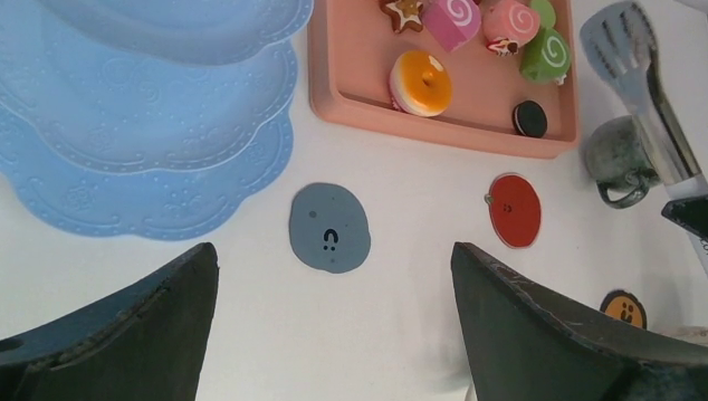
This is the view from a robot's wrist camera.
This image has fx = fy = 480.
Tell me the distance between the camera and the spot at pixel (600, 99). Answer in mm. Return JSON.
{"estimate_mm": 674}
Please report the distance between the lens and the spot at pixel (106, 30). Answer in mm. Return JSON.
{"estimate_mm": 198}
The spot at pixel (383, 345) is how far from the camera (mm)? Return JSON.
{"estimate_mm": 467}
Estimate the distance that separates the spot at pixel (106, 30) and the spot at pixel (166, 61). Answer in mm. Return JSON.
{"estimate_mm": 27}
Say the depth of the spot at pixel (689, 17). Answer in mm. Return JSON.
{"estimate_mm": 814}
depth of the spot at pixel (329, 6)
Answer in mm. Return JSON.
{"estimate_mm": 465}
